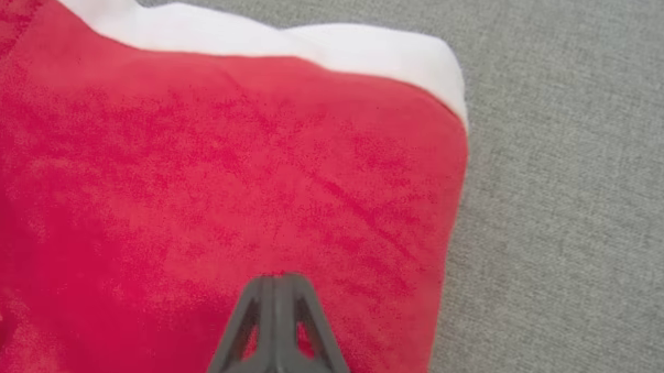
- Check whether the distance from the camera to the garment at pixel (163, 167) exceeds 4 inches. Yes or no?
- Yes
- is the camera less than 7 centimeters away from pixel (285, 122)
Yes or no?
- No
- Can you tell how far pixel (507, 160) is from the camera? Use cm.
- 17.9 centimeters
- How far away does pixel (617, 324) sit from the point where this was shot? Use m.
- 0.153 meters
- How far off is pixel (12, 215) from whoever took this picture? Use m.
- 0.134 meters
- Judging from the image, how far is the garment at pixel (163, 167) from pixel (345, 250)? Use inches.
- 2.0 inches
